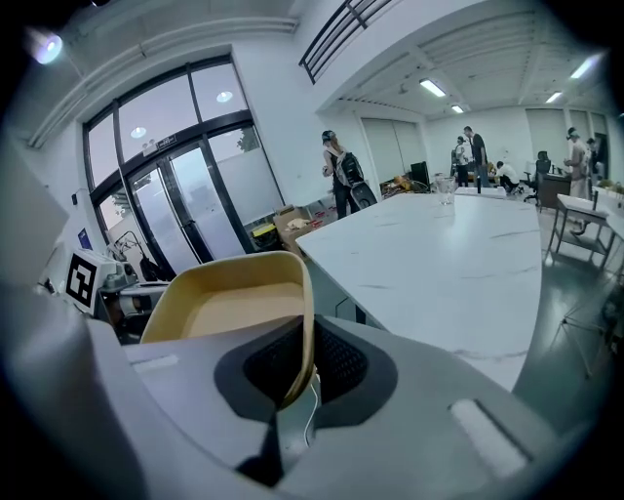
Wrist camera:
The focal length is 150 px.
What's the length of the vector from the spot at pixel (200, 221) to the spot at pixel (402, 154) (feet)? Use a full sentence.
A straight line from the spot at pixel (200, 221) to the spot at pixel (402, 154) would be 18.5ft long.
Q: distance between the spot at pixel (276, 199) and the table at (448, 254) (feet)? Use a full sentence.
The real-world distance between the spot at pixel (276, 199) and the table at (448, 254) is approximately 9.2ft.
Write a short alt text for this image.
A fisheye view from a gripper holding a yellow tray beside a white table, with several people in the room beyond.
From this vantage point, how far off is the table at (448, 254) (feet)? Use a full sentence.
Seen from the camera, the table at (448, 254) lies at a depth of 0.8ft.
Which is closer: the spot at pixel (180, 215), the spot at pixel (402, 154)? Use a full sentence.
Between the spot at pixel (180, 215) and the spot at pixel (402, 154), the lens is nearest to the spot at pixel (180, 215).
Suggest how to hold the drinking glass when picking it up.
Gently around its sides, keeping it upright.
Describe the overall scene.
This is a bright indoor workspace with white walls, ceiling lights and tall dark-framed glass doors on the left. A gripper in the foreground is at a tan-yellow tray, next to a large white marbled table. Several people stand or work in the background, including one wearing a backpack.
